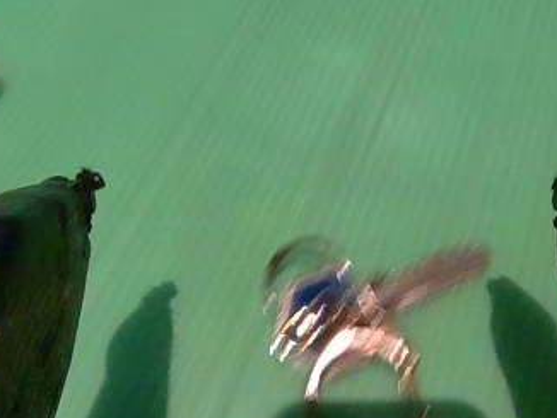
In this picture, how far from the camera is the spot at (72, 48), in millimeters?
191 mm
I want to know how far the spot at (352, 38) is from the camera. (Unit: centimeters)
19.1 cm
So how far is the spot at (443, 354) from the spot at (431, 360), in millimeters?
3 mm
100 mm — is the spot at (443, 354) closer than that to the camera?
No
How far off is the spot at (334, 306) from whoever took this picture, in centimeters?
14.8 cm
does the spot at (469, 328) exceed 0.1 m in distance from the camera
Yes
